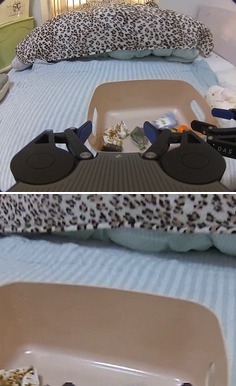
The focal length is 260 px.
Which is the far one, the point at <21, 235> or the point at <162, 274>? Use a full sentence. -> Between the point at <162, 274> and the point at <21, 235>, the one that lies farther from the camera is the point at <21, 235>.
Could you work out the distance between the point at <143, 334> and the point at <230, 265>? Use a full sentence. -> The vector from the point at <143, 334> to the point at <230, 265> has a length of 45.4 cm.
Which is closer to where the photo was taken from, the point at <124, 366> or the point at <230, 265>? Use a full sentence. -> In the depth comparison of the point at <124, 366> and the point at <230, 265>, the closer one is the point at <124, 366>.
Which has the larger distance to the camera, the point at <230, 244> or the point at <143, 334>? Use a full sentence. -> Comparing the point at <230, 244> with the point at <143, 334>, the object at greater depth is the point at <230, 244>.
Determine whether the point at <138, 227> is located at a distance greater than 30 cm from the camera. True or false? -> True.
